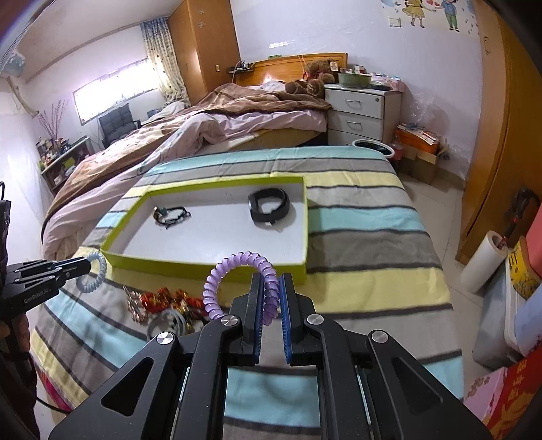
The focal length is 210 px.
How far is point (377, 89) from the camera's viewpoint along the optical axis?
0.887m

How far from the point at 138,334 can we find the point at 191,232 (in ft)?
0.508

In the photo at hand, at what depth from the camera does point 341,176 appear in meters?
0.327

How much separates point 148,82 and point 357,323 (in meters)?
3.323

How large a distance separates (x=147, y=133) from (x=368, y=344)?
1731 millimetres

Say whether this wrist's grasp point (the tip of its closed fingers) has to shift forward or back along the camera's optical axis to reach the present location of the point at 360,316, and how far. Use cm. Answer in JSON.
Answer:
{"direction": "forward", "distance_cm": 3.1}

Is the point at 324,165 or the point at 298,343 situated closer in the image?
the point at 298,343

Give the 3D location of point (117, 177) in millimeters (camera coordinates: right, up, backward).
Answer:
(-603, 199, -649)

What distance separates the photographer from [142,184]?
0.444 metres

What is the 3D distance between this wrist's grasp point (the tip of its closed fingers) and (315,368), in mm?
83

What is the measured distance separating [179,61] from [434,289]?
10.628ft

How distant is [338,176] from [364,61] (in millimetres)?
1532

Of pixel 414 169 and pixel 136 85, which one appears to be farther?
pixel 136 85

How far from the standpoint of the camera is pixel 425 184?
1122mm

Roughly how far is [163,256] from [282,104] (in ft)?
3.855

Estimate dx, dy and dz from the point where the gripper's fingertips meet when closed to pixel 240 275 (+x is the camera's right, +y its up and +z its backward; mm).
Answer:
(-28, -9, -65)

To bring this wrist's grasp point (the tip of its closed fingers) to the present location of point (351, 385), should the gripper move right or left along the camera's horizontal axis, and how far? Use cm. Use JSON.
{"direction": "right", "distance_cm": 2.1}

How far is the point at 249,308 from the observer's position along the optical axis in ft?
0.268

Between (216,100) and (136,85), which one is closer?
(216,100)

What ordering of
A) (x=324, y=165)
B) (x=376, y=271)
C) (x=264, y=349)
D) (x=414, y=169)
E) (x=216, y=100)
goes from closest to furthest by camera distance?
(x=264, y=349) < (x=376, y=271) < (x=324, y=165) < (x=414, y=169) < (x=216, y=100)

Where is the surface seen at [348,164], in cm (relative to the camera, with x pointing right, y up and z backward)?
(14.8, 11.7, -35.6)

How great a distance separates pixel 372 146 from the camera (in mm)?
1048

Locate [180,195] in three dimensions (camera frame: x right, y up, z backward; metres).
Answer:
(-0.150, 0.054, -0.329)

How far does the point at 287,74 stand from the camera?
1597mm

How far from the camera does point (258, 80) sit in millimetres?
1880

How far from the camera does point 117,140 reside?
1.858 metres

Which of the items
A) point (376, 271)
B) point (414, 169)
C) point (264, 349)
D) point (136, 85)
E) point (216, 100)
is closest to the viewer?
point (264, 349)
